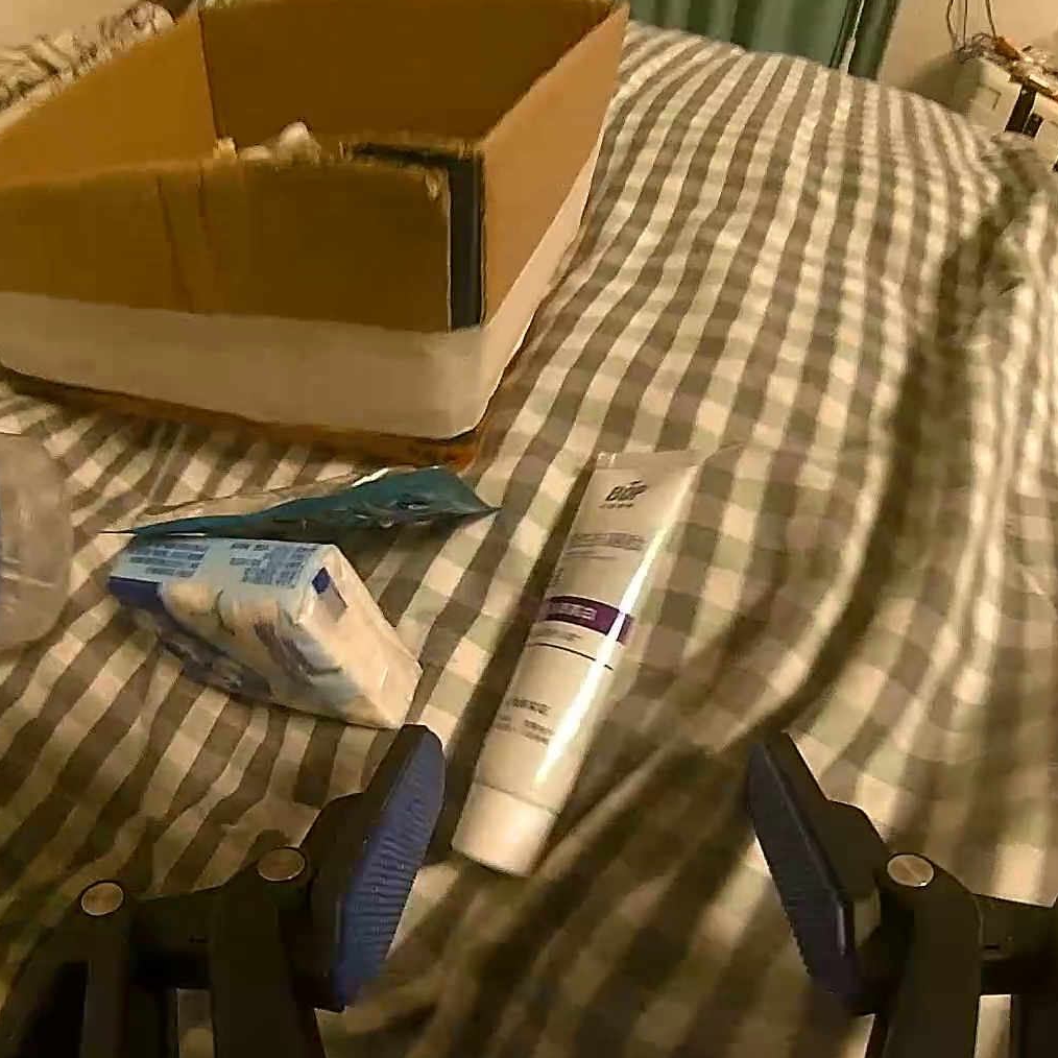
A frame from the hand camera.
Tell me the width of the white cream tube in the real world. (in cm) about 2.2 centimeters
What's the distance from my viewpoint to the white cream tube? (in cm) about 14.7 centimeters
